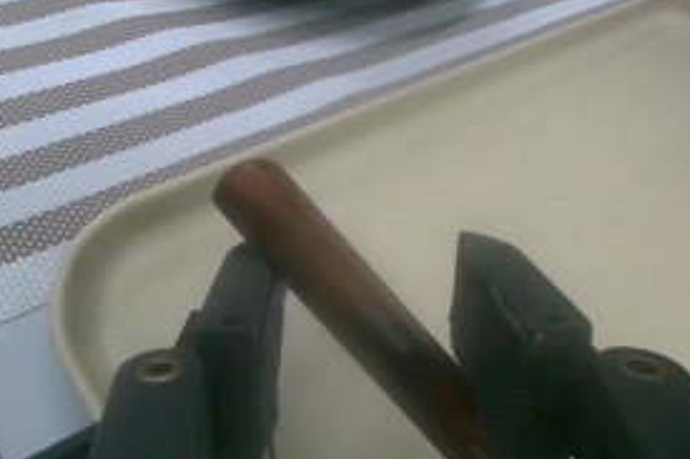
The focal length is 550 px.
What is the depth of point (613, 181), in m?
0.21
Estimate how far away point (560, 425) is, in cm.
7.4
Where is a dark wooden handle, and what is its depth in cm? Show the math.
Location: (262, 201)
Opposite edges: (377, 380), (430, 333)
Size in the image = sqrt((430 - 377)^2 + (380 - 333)^2) = 71 px
Actual size ≈ 1.2 cm
Distance from the camera = focal length * actual size / size in the image = 550 * 1.2 / 71 = 9.3 cm
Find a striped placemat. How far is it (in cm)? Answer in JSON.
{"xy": [21, 79], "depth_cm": 17.0}
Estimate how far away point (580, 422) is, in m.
0.07
